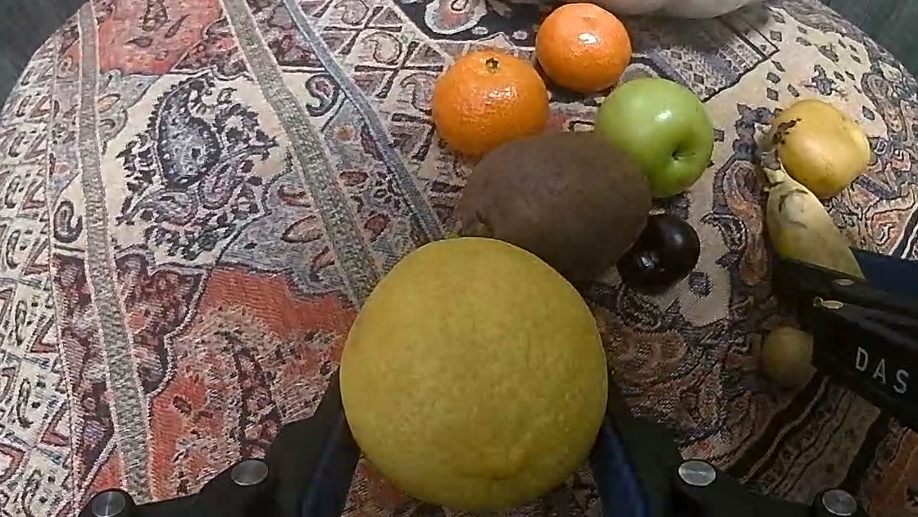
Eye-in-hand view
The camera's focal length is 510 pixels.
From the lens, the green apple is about 172 millimetres away.
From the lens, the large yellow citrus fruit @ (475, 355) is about 82 millimetres away.
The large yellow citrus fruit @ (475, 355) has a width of 50 millimetres.
